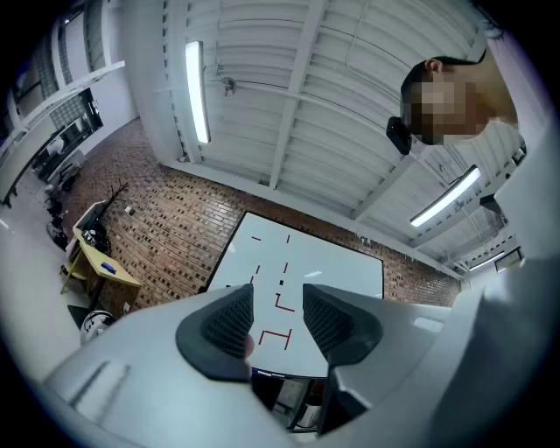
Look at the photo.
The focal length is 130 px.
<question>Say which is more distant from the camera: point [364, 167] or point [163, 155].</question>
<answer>point [163, 155]</answer>
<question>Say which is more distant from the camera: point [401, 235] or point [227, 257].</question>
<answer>point [401, 235]</answer>
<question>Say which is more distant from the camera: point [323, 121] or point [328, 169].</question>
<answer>point [328, 169]</answer>
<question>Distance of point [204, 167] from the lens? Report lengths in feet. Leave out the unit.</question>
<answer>6.8</answer>
